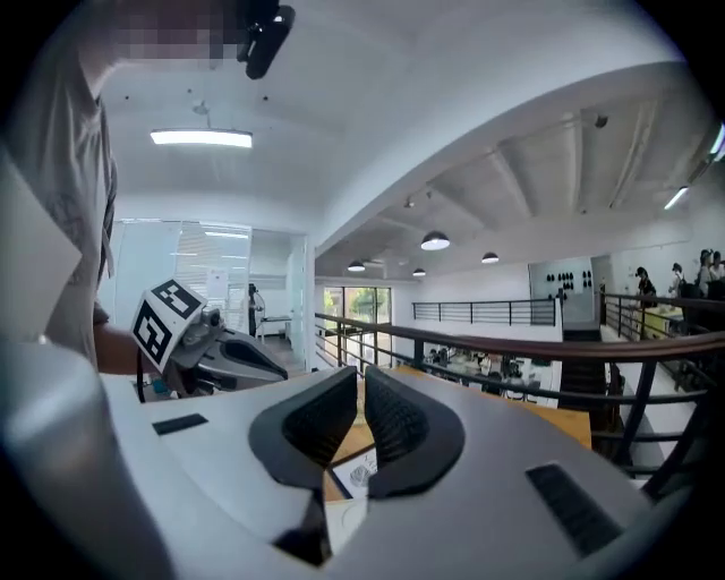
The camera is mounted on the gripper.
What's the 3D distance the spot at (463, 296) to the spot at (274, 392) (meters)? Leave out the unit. 6.50
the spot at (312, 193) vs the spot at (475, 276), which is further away spot at (475, 276)
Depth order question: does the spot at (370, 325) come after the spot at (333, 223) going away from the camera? no
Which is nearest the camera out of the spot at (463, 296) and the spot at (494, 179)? spot at (494, 179)
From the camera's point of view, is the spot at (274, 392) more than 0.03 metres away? yes
